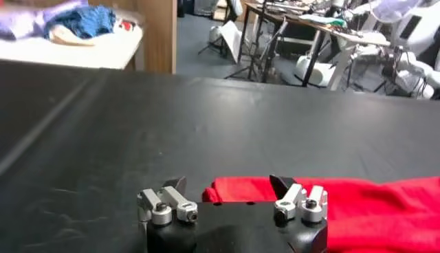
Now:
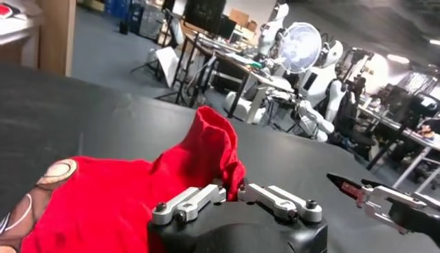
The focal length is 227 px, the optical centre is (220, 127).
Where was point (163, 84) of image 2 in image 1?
[230, 61]
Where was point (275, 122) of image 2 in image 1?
[355, 82]
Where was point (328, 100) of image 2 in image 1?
[439, 45]
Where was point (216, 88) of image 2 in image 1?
[282, 55]
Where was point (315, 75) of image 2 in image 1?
[418, 18]
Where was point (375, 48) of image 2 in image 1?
out of view
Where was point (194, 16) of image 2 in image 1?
out of view
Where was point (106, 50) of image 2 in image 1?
hidden
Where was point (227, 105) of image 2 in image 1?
[300, 72]
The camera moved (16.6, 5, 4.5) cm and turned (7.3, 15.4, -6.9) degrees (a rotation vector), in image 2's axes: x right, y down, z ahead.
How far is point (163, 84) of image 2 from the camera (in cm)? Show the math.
In image 1: (230, 61)
Lens distortion: small
With the camera's turn undone = (230, 61) rotated by (-7.3, -15.4, 6.9) degrees = (175, 88)
Parallax in x = 175 - 163 = 12 px
Pixels from centre = 175 - 220 = -45 px
Depth = (focal length * move right - pixels from centre * move ahead) / parallax = (227 * 16.6 - (-45) * 4.5) / 12 = (3768.2 - (-202.5)) / 12 = 3970.7 / 12 = 330.9 cm
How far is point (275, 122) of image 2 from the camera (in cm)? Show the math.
In image 1: (355, 82)
Lens distortion: small
With the camera's turn undone = (355, 82) rotated by (-7.3, -15.4, 6.9) degrees = (283, 126)
Parallax in x = 283 - 275 = 8 px, too small to triangulate
Estimated depth: about 349.3 cm
